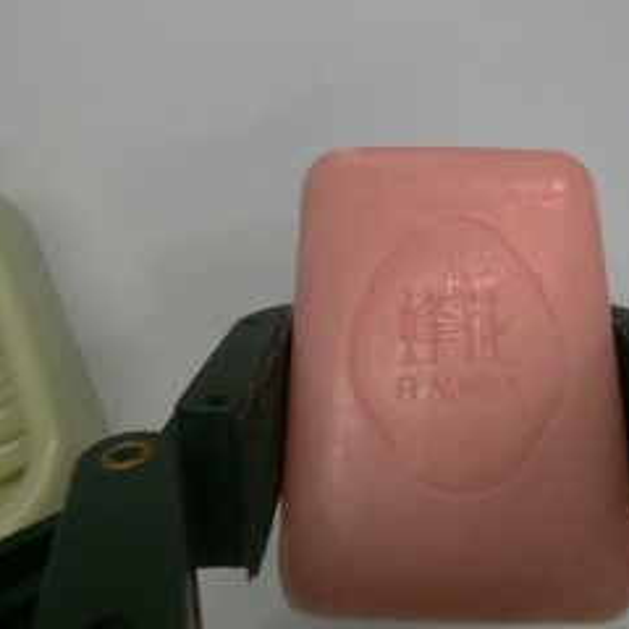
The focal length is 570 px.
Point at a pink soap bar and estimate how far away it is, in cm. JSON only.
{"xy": [459, 512], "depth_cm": 7.0}
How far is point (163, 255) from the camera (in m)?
0.187
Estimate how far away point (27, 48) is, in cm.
21.9
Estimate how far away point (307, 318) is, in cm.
7.9
